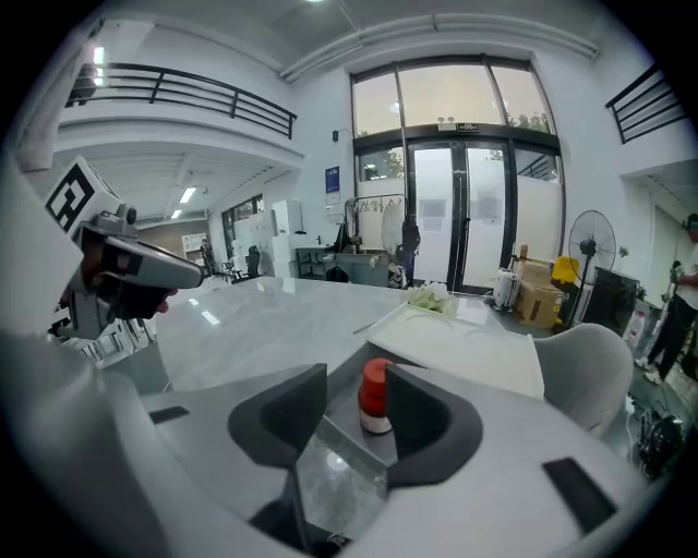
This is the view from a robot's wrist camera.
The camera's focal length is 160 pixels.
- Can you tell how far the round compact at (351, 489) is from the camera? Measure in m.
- This photo doesn't show any round compact.
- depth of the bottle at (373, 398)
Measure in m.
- 0.13 m.
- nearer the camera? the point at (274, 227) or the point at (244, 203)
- The point at (274, 227).
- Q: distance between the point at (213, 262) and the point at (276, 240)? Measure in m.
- 4.28 m.
